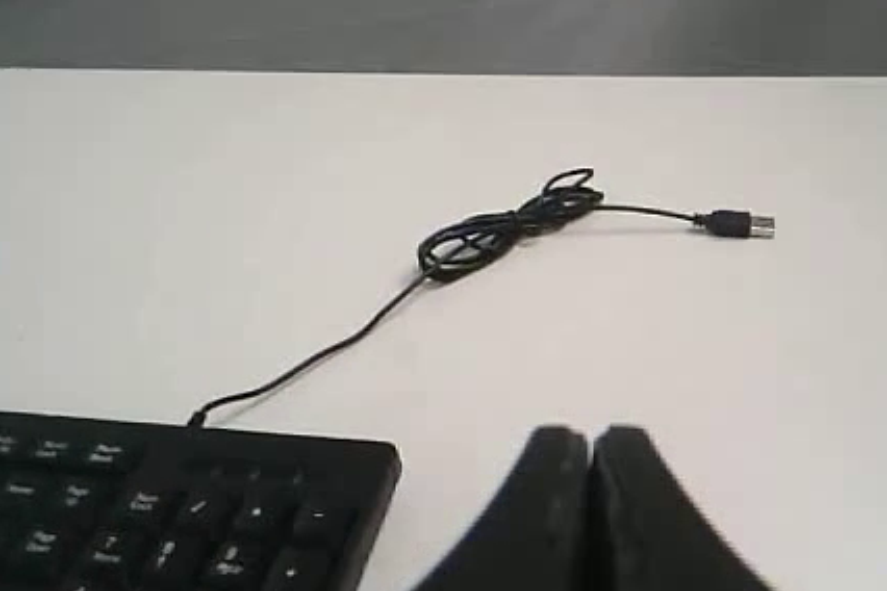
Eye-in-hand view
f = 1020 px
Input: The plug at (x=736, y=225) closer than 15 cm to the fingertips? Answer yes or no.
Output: No
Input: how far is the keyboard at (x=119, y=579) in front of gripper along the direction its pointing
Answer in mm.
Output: ~145 mm
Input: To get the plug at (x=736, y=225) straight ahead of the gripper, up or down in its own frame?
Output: Down
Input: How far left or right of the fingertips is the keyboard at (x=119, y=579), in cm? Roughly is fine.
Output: Left 13 cm
